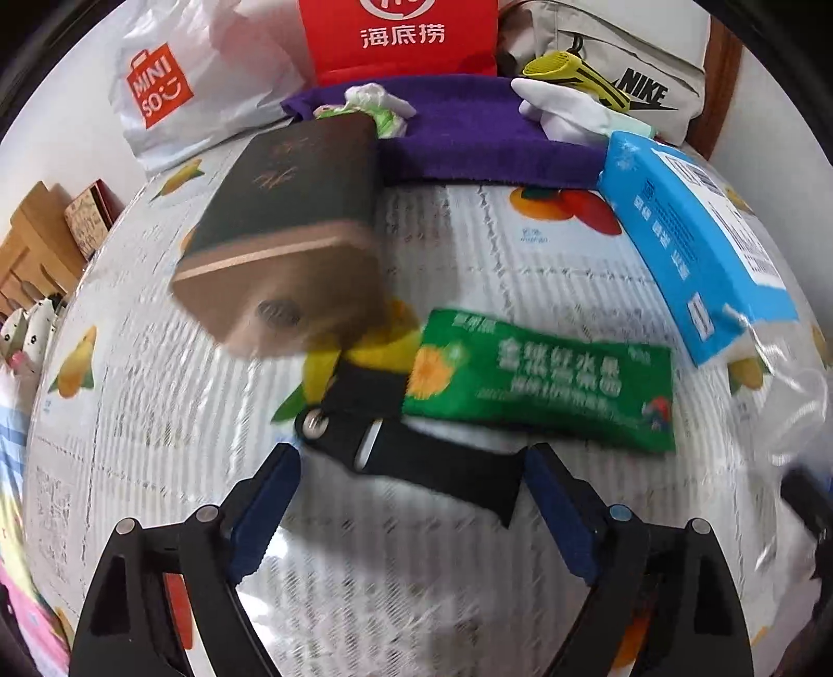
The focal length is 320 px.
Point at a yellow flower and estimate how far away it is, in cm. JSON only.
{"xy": [432, 374], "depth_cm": 12.2}
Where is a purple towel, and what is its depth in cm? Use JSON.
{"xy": [487, 142], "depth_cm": 15.9}
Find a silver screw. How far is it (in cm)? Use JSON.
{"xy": [206, 513], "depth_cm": 6.6}
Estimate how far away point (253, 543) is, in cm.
6.8
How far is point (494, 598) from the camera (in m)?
0.091
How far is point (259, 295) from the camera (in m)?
0.101
